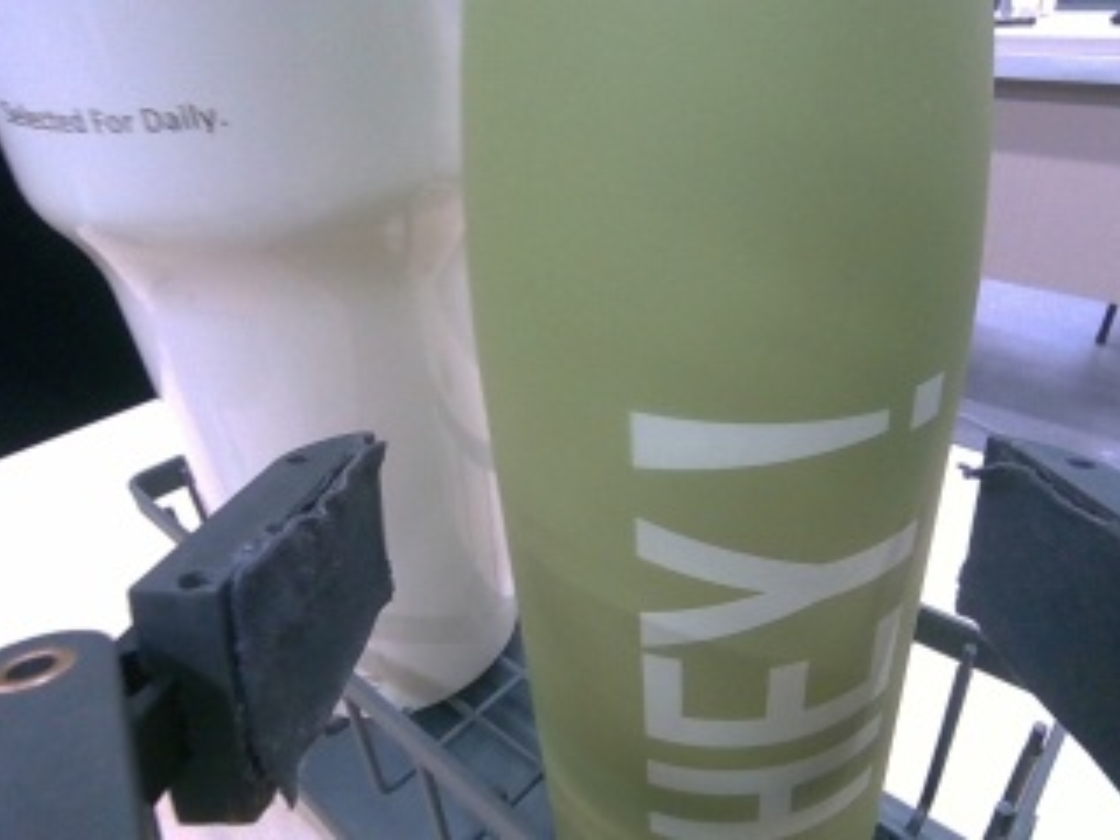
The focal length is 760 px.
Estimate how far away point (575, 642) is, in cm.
10.9
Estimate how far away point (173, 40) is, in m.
0.116
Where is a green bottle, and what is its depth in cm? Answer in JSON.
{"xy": [726, 148], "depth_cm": 5.8}
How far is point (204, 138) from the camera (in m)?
0.123
